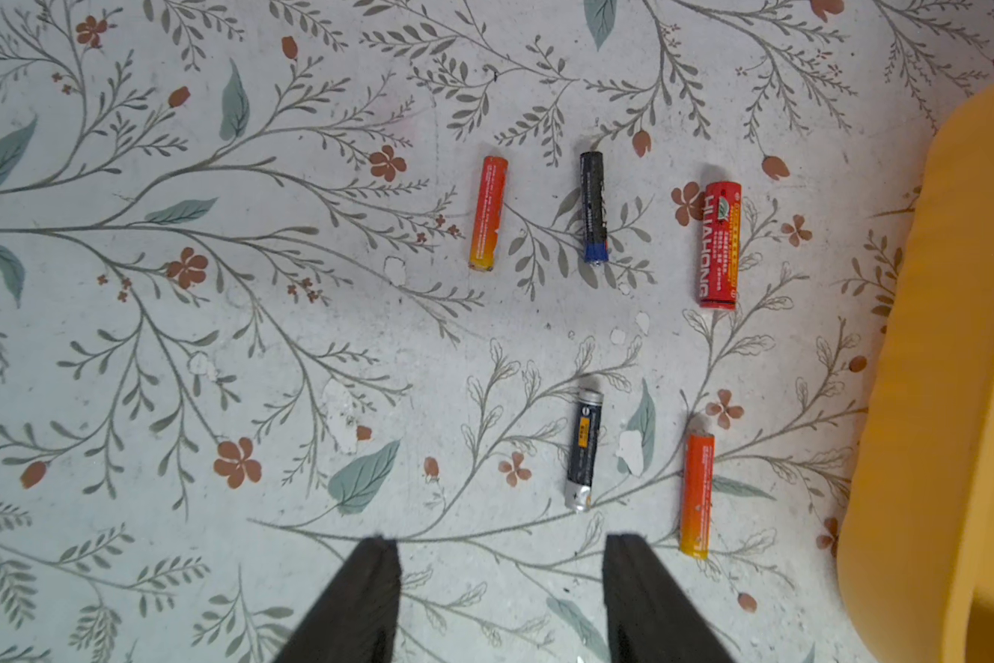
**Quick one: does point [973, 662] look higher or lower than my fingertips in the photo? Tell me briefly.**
In the photo, point [973, 662] appears lower than the fingertips.

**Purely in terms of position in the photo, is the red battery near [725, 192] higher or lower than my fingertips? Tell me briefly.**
The red battery near [725, 192] is higher in the photo.

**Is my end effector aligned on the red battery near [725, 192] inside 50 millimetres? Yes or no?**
no

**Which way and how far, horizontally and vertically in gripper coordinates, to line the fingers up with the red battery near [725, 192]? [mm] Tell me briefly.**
You'd move 84 millimetres right and 25 millimetres up.

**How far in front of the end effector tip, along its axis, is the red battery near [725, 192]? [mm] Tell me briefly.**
Something like 131 millimetres.

